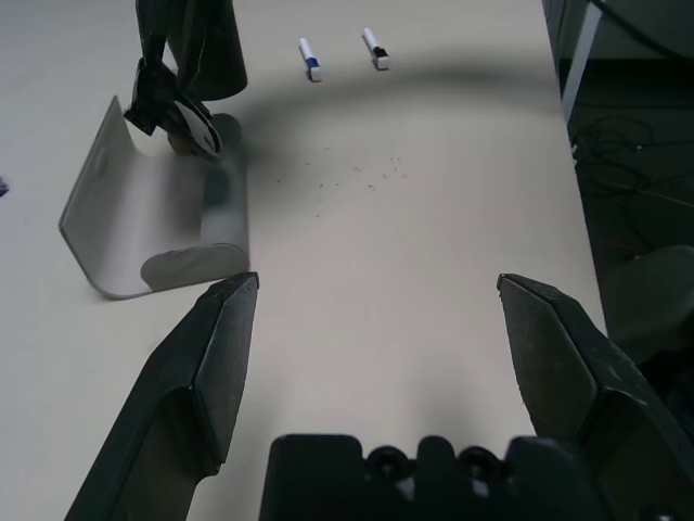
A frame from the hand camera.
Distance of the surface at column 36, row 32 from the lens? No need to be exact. 622mm.
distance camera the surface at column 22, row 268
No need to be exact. 258mm.
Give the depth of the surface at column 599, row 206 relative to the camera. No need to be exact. 1352mm.
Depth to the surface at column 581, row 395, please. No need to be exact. 81mm.
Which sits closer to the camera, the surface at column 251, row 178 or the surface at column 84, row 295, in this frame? The surface at column 84, row 295.
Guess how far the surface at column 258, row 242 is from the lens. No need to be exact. 254mm.
